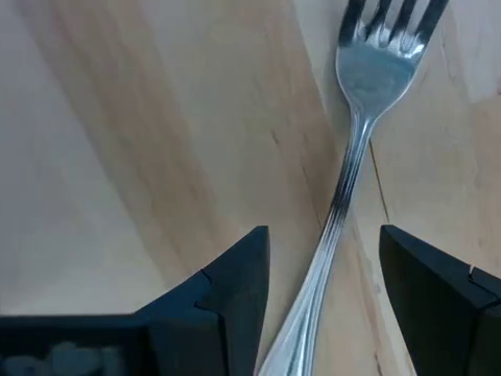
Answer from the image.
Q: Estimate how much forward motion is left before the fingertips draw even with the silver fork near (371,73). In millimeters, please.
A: About 18 mm.
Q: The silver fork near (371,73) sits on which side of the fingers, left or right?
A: Right.
